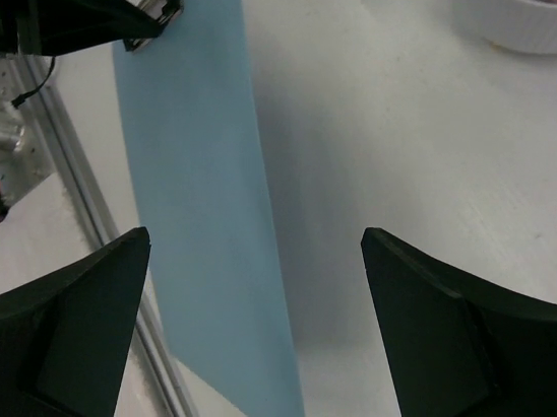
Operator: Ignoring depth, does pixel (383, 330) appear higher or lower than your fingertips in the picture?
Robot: Lower.
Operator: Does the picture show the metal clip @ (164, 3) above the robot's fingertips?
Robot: Yes.
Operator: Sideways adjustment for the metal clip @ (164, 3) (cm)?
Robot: 5.9 cm left.
